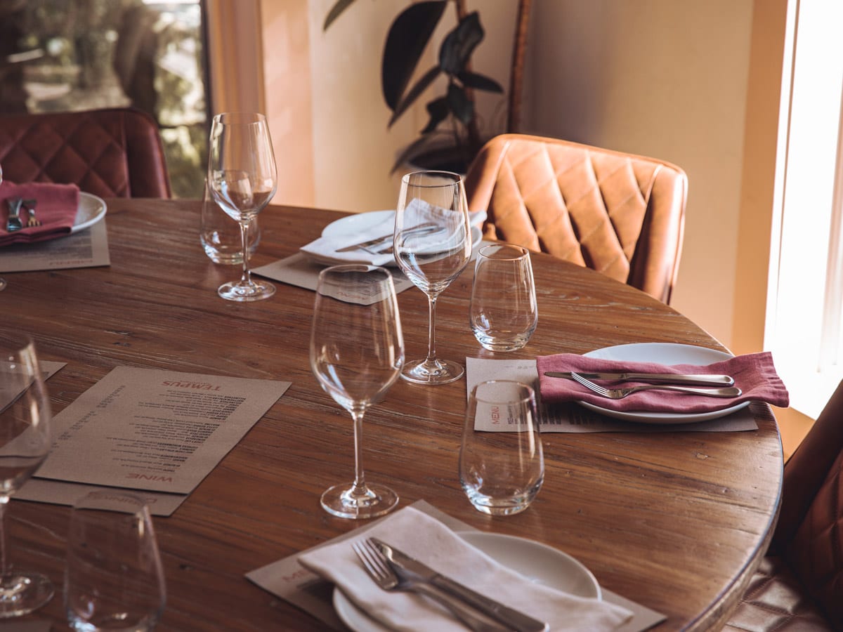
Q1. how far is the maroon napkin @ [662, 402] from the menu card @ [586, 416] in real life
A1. I get 0.07 m.

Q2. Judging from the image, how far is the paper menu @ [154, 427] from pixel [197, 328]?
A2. About 0.25 m, straight-line.

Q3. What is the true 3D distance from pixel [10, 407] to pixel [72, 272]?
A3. Looks like 0.70 m.

